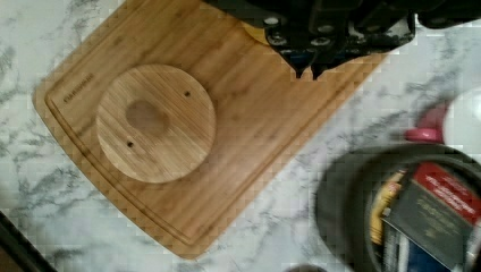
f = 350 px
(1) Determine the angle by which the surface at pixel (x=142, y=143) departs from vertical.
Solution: 89°
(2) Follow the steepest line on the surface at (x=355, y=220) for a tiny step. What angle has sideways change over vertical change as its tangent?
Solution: 36°
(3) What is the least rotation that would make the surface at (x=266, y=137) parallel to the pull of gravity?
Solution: 89°
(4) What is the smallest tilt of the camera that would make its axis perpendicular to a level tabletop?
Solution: 6°
